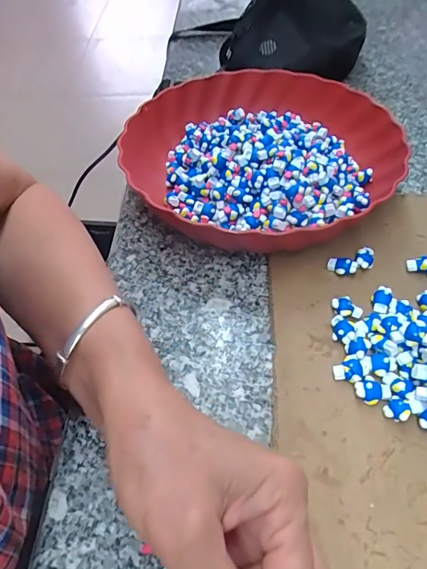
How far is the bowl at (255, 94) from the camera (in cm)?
39.4
